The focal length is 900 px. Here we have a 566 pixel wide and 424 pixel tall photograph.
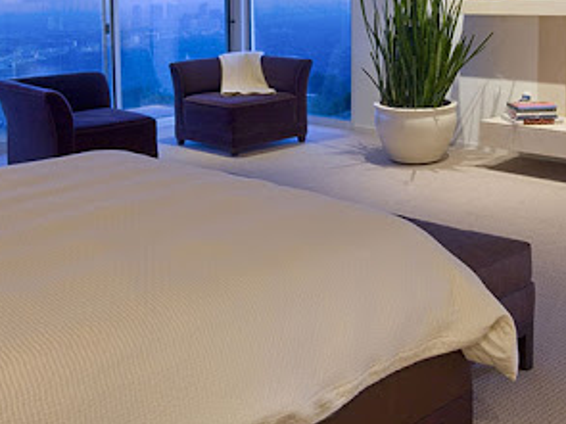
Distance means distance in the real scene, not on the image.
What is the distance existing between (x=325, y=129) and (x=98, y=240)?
5.52 m

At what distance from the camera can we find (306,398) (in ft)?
6.83

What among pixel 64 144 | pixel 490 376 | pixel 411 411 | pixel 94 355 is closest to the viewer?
pixel 94 355

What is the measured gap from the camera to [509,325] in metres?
2.56

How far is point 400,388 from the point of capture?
7.85 feet

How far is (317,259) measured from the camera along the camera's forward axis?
2319 mm

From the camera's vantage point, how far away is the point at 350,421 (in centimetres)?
227

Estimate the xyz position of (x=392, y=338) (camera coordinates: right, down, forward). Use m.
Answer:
(0.28, 0.32, 2.31)

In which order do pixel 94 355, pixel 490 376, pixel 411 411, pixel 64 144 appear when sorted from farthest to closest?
pixel 64 144
pixel 490 376
pixel 411 411
pixel 94 355

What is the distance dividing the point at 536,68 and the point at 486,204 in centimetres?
155

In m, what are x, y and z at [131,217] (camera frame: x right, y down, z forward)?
(-0.46, 0.01, 2.74)

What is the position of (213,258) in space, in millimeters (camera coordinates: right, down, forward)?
(-175, 115, 2320)

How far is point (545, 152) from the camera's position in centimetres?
576

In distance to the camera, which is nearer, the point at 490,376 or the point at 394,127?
the point at 490,376

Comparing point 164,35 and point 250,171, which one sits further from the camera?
point 164,35

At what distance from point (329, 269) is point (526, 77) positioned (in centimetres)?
449

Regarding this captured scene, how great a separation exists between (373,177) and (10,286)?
13.2 ft

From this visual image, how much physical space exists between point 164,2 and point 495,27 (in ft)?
10.8

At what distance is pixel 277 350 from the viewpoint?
2.07 m

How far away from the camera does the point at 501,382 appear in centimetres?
299

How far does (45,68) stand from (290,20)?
90.0 inches

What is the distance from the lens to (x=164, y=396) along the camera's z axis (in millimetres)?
1873

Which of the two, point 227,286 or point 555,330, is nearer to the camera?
point 227,286
